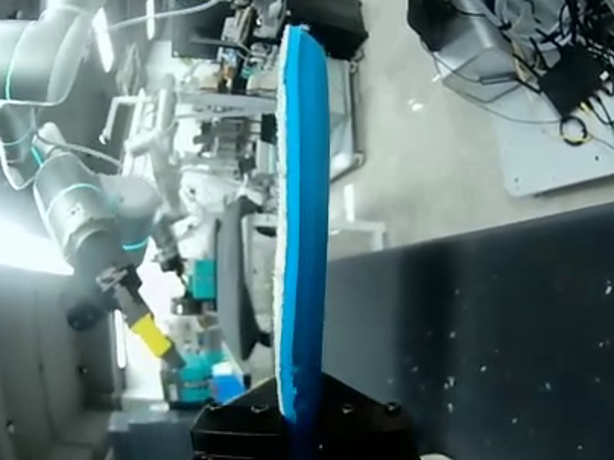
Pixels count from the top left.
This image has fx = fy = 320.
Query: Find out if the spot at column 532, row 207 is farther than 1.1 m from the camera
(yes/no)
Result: No
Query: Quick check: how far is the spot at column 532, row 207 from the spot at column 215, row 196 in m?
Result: Approx. 4.65 m
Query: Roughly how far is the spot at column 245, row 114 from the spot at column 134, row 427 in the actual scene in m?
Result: Approx. 2.09 m
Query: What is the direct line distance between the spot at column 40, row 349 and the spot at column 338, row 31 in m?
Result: Approx. 4.76 m
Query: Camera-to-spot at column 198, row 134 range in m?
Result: Approx. 3.79 m
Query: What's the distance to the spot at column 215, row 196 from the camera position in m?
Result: Approx. 4.92 m
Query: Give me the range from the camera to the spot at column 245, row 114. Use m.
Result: Approx. 2.04 m
